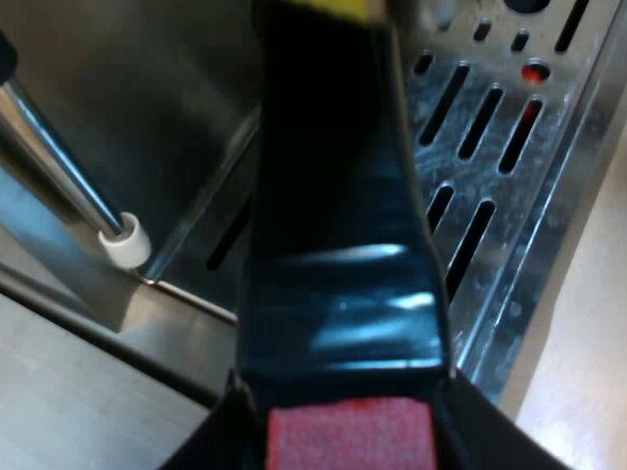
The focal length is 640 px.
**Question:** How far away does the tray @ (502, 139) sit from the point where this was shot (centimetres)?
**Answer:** 24.6 cm

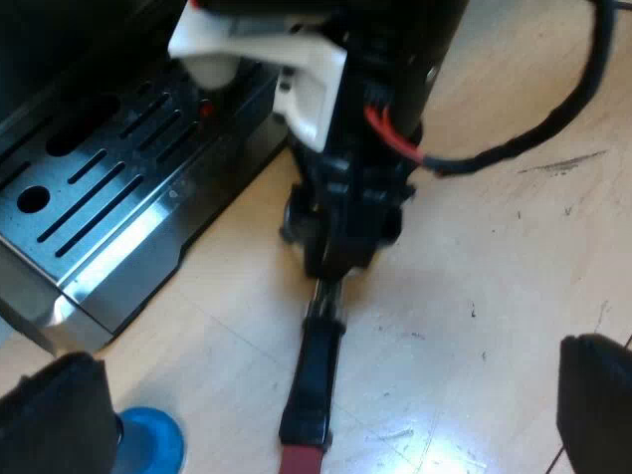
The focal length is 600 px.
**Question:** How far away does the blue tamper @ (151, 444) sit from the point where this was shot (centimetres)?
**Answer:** 31.8 cm

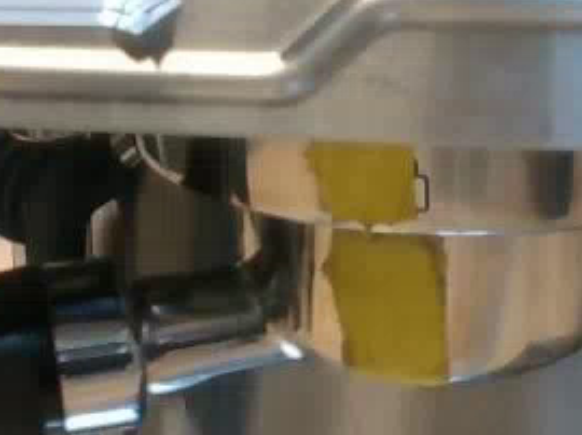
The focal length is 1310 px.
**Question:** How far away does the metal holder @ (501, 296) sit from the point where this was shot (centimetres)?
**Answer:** 19.1 cm

